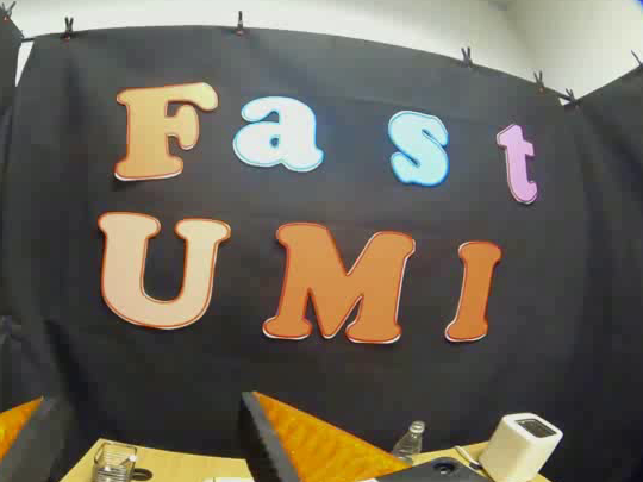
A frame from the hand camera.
> Where along the depth axis is pixel (x=348, y=217), counting from the camera, in cm?
92.8 cm
> Which lies at the greater depth: pixel (x=198, y=112) or the bottle at (x=410, y=440)?
Pixel (x=198, y=112)
> What is the depth value of pixel (x=207, y=238), in cm?
87.6 cm
> Please report the distance between the lens and pixel (x=144, y=287). (Unit: cm)
84.2 cm
> Pixel (x=329, y=461) — depth, in cm?
10.2 cm
> I'm wondering how far the bottle at (x=410, y=440) is from pixel (x=373, y=415). (Unit: cm)
21.2 cm
> how far is it pixel (x=329, y=461) to pixel (x=144, y=287)
(Unit: cm)
85.8 cm
